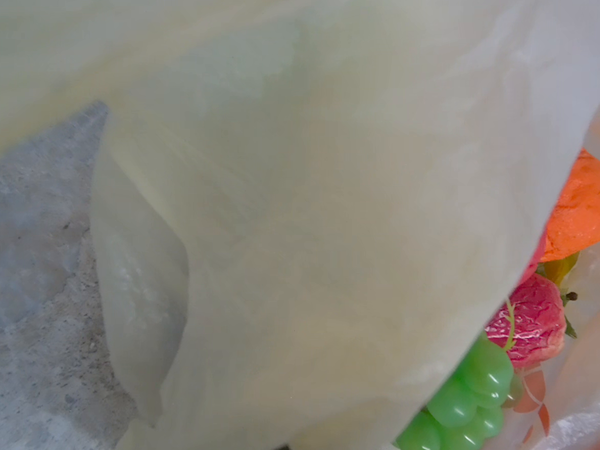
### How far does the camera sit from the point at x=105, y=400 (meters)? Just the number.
0.120

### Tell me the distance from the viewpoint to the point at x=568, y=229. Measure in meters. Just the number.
0.149

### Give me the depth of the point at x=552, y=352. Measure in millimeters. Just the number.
159

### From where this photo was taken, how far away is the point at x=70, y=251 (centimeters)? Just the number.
11.9

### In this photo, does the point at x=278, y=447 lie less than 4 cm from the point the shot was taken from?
no

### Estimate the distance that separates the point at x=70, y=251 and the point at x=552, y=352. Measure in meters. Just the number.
0.206

